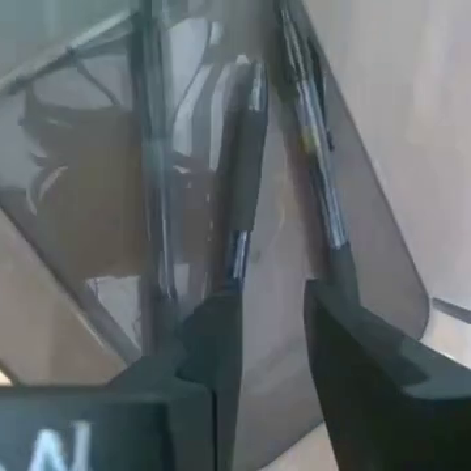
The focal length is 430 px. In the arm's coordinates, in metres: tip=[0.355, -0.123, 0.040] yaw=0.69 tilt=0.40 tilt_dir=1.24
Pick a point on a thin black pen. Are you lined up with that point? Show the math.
Thin black pen: pixel (242, 196)
Going straight down, the gripper lands at: (204, 265)
Error right in the picture ≈ 0.014 m
Error up in the picture ≈ 0.025 m
Picture right, in the arm's axes = (cos(yaw), sin(yaw)) = (cos(0.69), sin(0.69)) = (0.771, 0.637)
Picture up, in the arm's axes = (-sin(yaw), cos(yaw)) = (-0.637, 0.771)
Move = error right × picture right + error up × picture up = 0.014 × (0.771, 0.637) + 0.025 × (-0.637, 0.771) = (-0.005, 0.028) m
Goal = tip + move = (0.355, -0.123) + (-0.005, 0.028) = (0.350, -0.095) m
Length of the move = √((-0.005)² + 0.028²) = 0.028 m
Lined up (within 0.02 m)? 0.028 ≥ 0.02, so no
